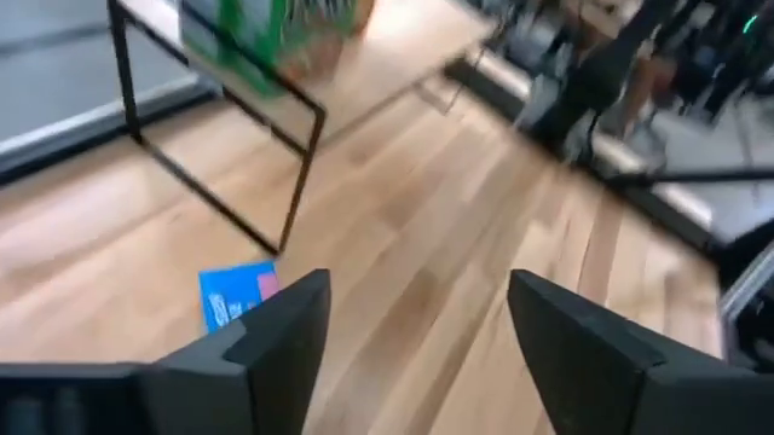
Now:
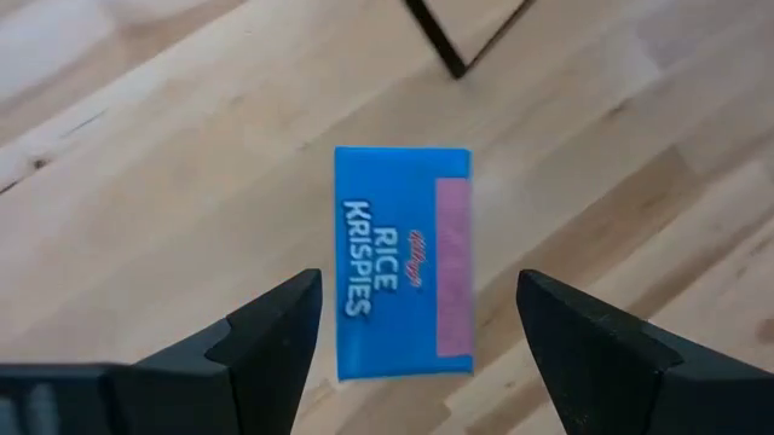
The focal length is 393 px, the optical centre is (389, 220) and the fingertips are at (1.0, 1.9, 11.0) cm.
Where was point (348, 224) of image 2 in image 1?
[213, 307]
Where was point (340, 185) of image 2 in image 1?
[204, 288]
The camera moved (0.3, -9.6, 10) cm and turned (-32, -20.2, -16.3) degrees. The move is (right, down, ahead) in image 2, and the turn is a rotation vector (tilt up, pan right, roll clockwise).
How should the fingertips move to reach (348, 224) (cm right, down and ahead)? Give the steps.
In image 1: (213, 307)
Lens distortion: small
Without the rotation = (213, 307) rotated by (32, 20.2, 16.3) degrees = (373, 50)
Parallax in y = 50 - 224 = -174 px
Pixels from centre = 50 - 220 = -170 px
Depth = (focal length * move down - pixels from centre * move ahead) / parallax = (393 * (-9.6) - (-170) * 10) / (-174) = (-3772.8 - (-1700)) / (-174) = -2072.8 / (-174) = 11.9 cm
Right of the camera = (x - centre x) * depth / focal length = (348 - 389) * 11.9 / 393 = -1.2 cm
Down from the camera = (y - centre y) * depth / focal length = (224 - 220) * 11.9 / 393 = 0.1 cm
From the fingertips = (right, down, depth) - fingertips = (-1.2, 0.1, 11.9) - (1.0, 1.9, 11.0) = (-2.2, -1.8, 0.9) cm
Between the fingers? maybe
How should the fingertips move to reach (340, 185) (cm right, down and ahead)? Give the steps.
In image 1: (204, 288)
Lens distortion: small
Without the rotation = (204, 288) rotated by (32, 20.2, 16.3) degrees = (368, 28)
Parallax in y = 28 - 185 = -157 px
Pixels from centre = 28 - 220 = -192 px
Depth = (focal length * move down - pixels from centre * move ahead) / parallax = (393 * (-9.6) - (-192) * 10) / (-157) = (-3772.8 - (-1920)) / (-157) = -1852.8 / (-157) = 11.8 cm
Right of the camera = (x - centre x) * depth / focal length = (340 - 389) * 11.8 / 393 = -1.5 cm
Down from the camera = (y - centre y) * depth / focal length = (185 - 220) * 11.8 / 393 = -1.1 cm
From the fingertips = (right, down, depth) - fingertips = (-1.5, -1.1, 11.8) - (1.0, 1.9, 11.0) = (-2.5, -3.0, 0.8) cm
Between the fingers? no
